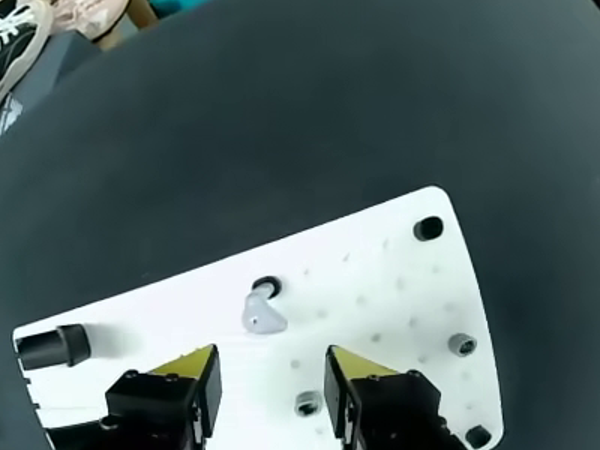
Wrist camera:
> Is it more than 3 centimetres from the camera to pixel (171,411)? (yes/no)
Yes
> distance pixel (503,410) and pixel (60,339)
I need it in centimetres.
About 25.7 centimetres
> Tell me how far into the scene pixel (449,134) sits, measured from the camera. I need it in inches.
About 6.4 inches
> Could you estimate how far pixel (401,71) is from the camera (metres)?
About 0.170 metres
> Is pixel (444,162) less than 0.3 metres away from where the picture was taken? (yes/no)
Yes
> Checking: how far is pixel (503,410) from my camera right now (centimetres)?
About 13.6 centimetres
